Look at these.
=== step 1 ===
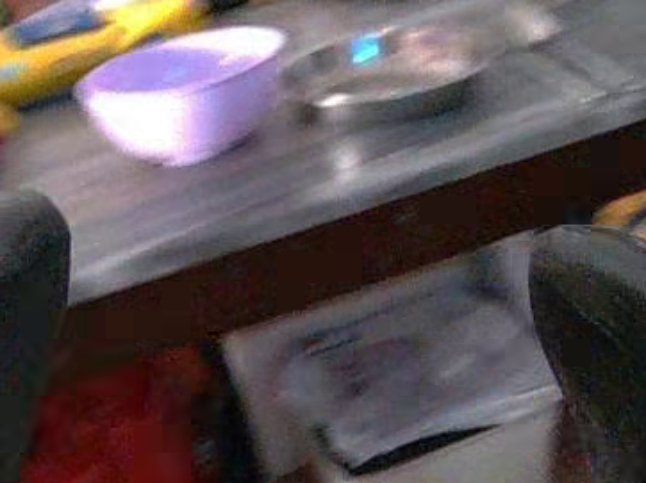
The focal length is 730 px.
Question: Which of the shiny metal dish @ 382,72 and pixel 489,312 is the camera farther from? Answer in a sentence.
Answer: The more distant is pixel 489,312.

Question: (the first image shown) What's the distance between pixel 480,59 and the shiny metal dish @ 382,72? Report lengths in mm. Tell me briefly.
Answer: Roughly 80 mm in a straight line.

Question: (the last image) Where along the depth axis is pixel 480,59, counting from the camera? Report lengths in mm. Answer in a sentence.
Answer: It's 514 mm away.

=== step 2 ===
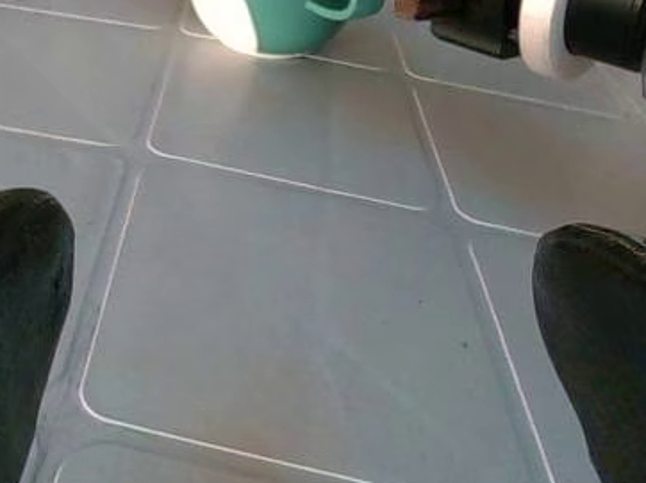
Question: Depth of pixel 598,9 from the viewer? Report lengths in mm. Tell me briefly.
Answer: Somewhere near 204 mm.

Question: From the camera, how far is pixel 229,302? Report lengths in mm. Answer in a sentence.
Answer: It's about 197 mm away.

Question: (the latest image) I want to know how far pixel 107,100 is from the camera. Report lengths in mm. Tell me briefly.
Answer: Around 270 mm.

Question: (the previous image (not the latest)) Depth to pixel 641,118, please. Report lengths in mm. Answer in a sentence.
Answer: I'd say 475 mm.

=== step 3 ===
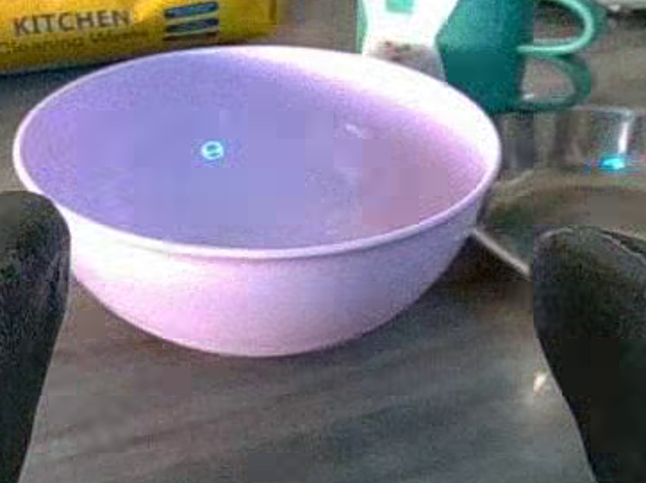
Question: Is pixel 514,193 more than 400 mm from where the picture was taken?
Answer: no

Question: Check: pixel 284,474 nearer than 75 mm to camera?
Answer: no

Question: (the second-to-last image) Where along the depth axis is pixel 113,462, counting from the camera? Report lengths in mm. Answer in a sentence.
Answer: That's 152 mm.

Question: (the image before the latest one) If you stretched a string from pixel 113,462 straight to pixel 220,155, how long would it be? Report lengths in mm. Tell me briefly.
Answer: Close to 127 mm.

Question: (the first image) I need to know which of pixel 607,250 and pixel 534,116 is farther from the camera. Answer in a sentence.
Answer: Pixel 534,116 is the more distant one.

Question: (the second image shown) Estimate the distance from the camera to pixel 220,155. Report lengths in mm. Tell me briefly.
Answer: Looks like 253 mm.

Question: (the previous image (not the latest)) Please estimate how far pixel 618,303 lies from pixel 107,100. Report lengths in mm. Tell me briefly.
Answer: Around 227 mm.

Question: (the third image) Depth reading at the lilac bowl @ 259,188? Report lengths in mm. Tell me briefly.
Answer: Looks like 256 mm.

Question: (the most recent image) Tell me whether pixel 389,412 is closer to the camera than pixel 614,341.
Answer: no

